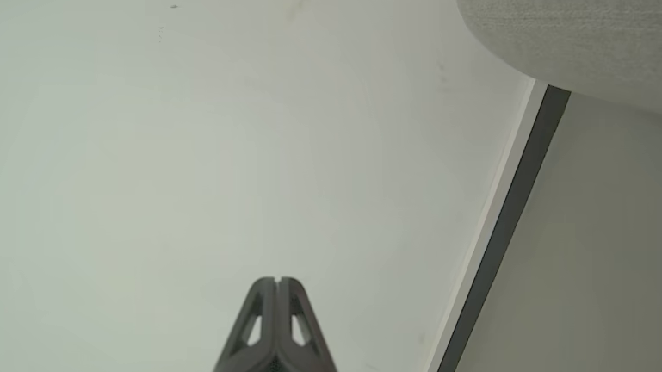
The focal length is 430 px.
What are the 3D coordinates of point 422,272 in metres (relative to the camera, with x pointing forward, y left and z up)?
(0.795, -0.169, -0.162)

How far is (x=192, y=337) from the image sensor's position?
75.6cm

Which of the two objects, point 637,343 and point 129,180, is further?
point 129,180

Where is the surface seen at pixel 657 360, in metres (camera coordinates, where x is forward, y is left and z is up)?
(0.504, -0.391, -0.207)

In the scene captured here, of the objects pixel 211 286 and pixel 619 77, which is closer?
pixel 619 77

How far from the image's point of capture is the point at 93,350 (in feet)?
2.380

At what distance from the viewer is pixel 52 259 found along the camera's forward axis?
653 mm

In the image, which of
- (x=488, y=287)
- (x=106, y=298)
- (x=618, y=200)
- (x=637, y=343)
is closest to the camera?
(x=637, y=343)

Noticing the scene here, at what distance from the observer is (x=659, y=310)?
1.696ft

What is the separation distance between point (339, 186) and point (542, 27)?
435 millimetres

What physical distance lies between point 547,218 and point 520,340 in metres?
0.215

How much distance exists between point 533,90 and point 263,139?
41.4cm

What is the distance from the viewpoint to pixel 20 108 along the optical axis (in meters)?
0.573

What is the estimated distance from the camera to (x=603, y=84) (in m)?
0.300

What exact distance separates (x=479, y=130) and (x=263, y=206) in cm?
36.2

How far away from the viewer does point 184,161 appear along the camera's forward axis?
0.644 metres

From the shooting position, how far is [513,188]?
75.5 centimetres

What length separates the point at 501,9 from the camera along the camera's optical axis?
334 mm

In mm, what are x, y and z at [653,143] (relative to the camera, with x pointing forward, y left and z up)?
(572, -399, 51)

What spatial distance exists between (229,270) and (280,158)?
0.223 meters

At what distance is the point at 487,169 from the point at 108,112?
23.66 inches

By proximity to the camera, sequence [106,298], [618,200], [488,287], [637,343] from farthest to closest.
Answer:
[488,287] > [106,298] > [618,200] > [637,343]

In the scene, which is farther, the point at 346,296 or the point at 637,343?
the point at 346,296
